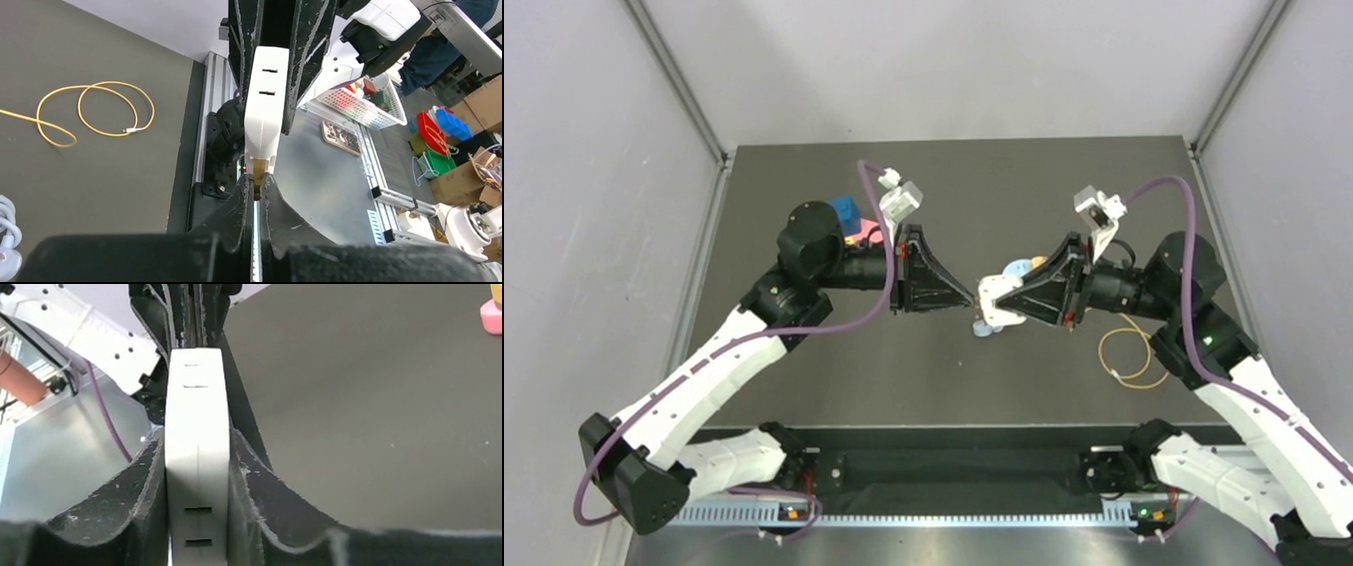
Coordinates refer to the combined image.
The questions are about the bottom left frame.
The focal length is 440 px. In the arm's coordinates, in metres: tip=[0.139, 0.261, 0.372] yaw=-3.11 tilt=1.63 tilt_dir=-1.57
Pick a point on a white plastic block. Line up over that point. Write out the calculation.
White plastic block: at (195, 497)
Going straight down, the gripper lands at: (201, 437)
Error right in the picture ≈ 0.006 m
Error up in the picture ≈ -0.030 m
Picture right, in the arm's axes = (cos(yaw), sin(yaw)) = (cos(-3.11), sin(-3.11)) = (-1.000, -0.032)
Picture up, in the arm's axes = (-sin(yaw), cos(yaw)) = (0.032, -1.000)
Move = error right × picture right + error up × picture up = 0.006 × (-1.000, -0.032) + (-0.030) × (0.032, -1.000) = (-0.007, 0.030) m
Goal = tip + move = (0.139, 0.261) + (-0.007, 0.030) = (0.132, 0.291) m
Length of the move = √((-0.007)² + 0.030²) = 0.031 m
Lined up to begin with (within 0.02 m)? 0.031 ≥ 0.02, so no
